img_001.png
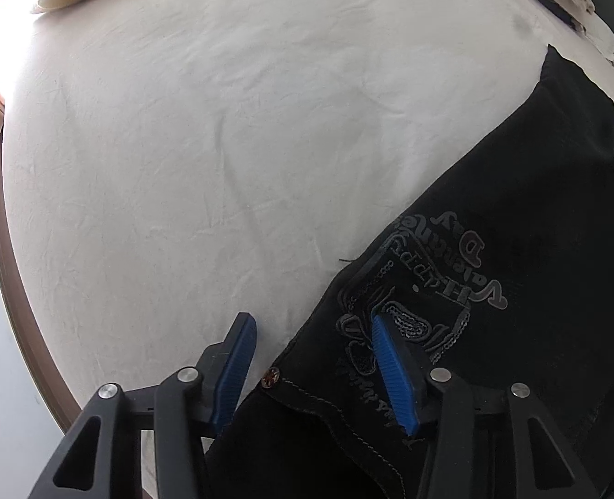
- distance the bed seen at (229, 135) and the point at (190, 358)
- I get 11.8 cm.
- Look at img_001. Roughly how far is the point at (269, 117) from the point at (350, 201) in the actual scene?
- Roughly 6.8 cm.
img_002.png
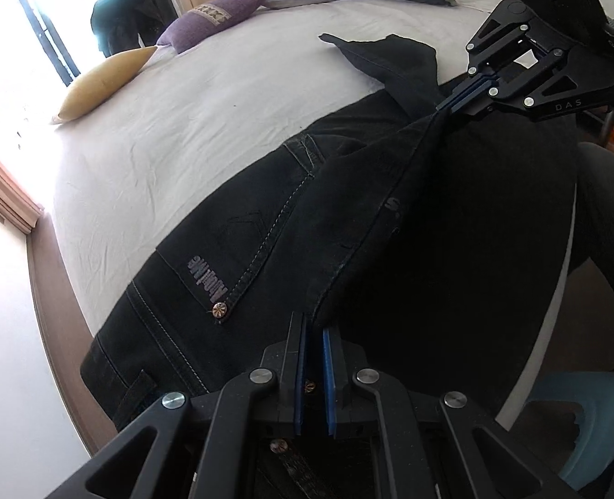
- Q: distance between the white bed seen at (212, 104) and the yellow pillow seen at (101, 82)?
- Around 62.0 cm.
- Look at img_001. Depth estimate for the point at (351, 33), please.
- Maybe 17.7 cm.
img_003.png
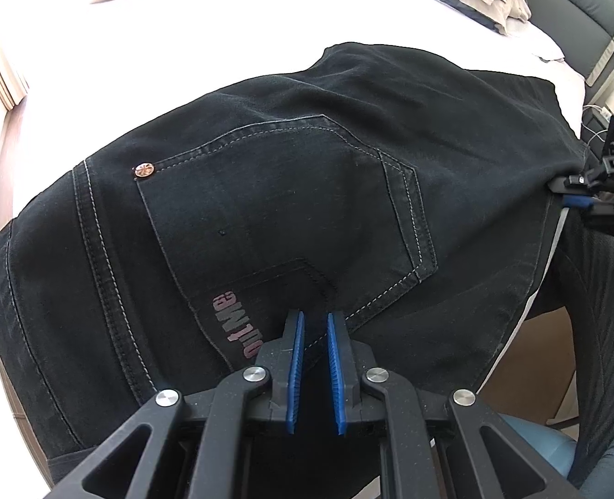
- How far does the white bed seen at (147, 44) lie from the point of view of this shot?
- Depth: 25.7 cm.
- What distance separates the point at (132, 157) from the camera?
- 12.6 cm or so.
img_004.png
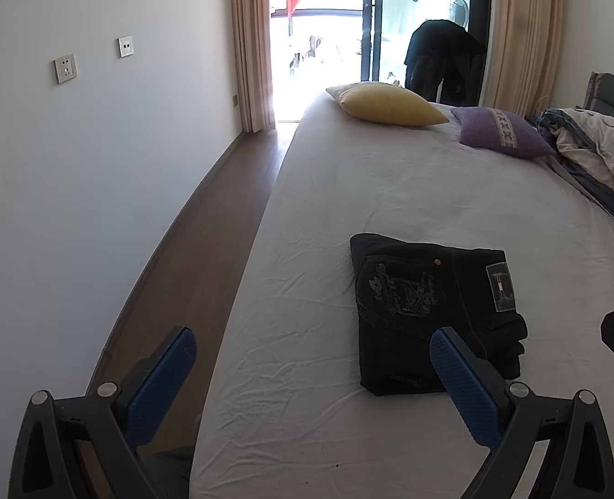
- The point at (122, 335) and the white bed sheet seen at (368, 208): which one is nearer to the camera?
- It looks like the white bed sheet seen at (368, 208) is nearer.
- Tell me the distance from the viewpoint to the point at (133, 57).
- Roughly 108.9 cm.
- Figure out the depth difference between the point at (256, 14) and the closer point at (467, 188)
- About 169.3 cm further away.
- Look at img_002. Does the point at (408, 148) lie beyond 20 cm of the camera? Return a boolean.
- false
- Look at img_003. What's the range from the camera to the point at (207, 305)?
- About 11.2 cm from the camera.
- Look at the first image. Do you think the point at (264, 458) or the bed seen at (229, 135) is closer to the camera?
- I'd say the point at (264, 458).
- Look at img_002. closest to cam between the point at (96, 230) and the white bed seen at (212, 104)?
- The point at (96, 230) is the nearer one.
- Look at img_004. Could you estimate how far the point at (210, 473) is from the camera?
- Approximately 22.9 cm.
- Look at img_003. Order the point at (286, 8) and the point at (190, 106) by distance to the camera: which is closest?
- The point at (190, 106) sits closer.
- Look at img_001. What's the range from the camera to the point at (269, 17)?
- 18.0 cm or so.
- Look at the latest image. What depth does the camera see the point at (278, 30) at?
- Maybe 275.8 cm.
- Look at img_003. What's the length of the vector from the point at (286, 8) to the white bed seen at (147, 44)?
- approx 22.8 cm
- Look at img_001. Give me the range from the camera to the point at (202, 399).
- That's 6.9 cm.
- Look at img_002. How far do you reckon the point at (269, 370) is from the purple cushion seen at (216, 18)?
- I'd say 113.9 cm.
